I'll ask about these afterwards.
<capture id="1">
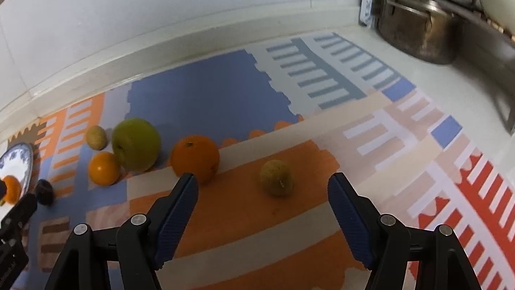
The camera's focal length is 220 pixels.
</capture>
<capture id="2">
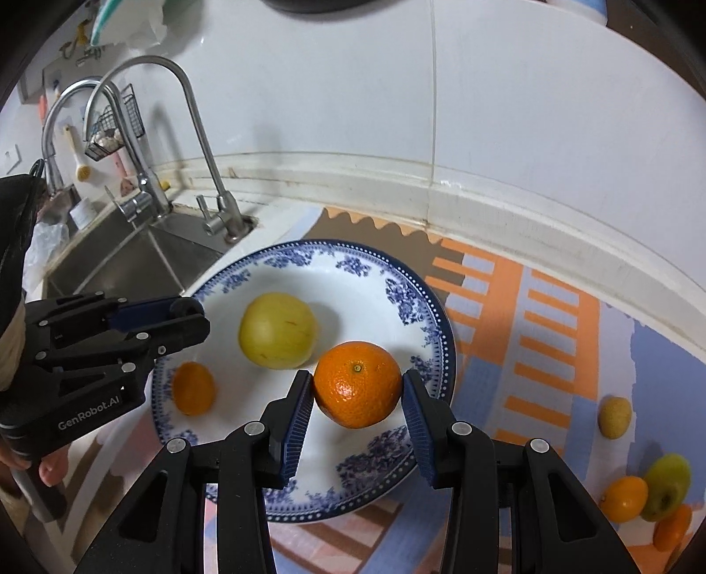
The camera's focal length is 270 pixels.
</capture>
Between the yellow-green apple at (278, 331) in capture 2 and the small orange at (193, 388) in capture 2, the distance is 6.9 cm.
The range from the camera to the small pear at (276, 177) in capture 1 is 15.0 cm.
